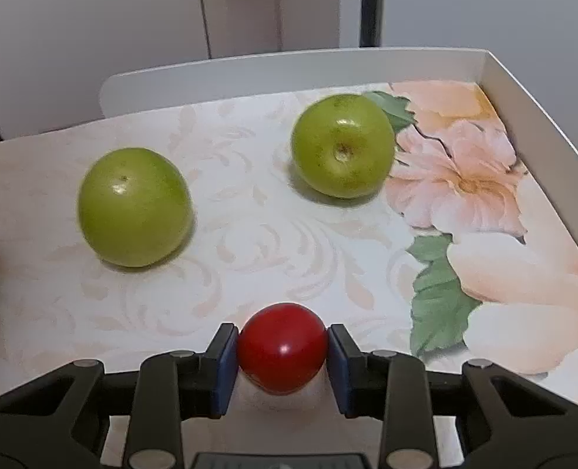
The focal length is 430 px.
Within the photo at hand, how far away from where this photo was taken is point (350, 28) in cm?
32.8

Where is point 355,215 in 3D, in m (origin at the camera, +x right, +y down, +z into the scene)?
(0.034, -0.010, 0.221)

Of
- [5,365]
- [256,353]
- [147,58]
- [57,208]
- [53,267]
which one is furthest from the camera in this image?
[147,58]

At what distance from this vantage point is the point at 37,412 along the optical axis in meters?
0.07

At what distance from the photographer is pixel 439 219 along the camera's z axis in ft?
0.71

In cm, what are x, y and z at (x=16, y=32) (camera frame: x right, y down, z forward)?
(-76.5, -56.9, 96.4)

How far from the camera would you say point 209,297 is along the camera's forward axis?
0.19 m

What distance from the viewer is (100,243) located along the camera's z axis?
0.18 metres

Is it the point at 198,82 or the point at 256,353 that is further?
the point at 198,82

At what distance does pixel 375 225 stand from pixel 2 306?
0.643ft

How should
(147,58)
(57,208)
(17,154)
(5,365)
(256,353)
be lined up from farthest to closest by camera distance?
(147,58), (17,154), (57,208), (5,365), (256,353)

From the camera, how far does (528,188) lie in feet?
0.74

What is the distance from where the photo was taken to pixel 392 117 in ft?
0.89

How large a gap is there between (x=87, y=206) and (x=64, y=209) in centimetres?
7.0

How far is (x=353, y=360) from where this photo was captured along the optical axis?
0.10m

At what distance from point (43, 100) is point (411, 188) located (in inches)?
50.73

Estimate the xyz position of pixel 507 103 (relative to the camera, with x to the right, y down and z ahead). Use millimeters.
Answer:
(143, -85, 253)

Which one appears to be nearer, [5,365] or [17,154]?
[5,365]

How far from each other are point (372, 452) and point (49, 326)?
0.499 feet

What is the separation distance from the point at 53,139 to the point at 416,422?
29.9 cm

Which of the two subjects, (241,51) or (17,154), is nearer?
(17,154)

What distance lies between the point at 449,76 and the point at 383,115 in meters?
0.12

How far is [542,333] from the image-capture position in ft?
0.55
